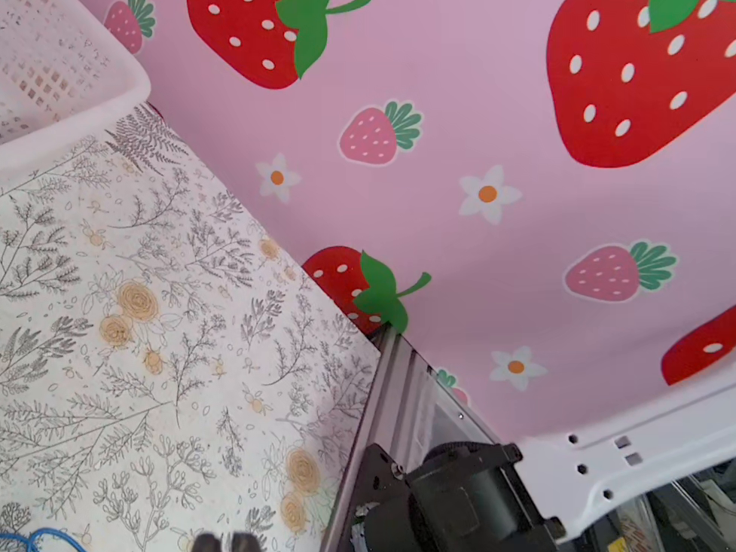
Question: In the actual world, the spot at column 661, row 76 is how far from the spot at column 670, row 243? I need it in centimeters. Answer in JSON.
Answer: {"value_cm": 16}

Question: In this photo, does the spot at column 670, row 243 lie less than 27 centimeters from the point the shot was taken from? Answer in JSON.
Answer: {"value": false}

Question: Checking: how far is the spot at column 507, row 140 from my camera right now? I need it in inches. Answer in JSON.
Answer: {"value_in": 24}

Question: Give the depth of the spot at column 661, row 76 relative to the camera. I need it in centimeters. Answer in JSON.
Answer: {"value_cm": 56}

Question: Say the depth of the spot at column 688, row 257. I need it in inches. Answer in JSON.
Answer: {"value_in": 25}

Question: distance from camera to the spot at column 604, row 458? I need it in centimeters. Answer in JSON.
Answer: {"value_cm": 39}

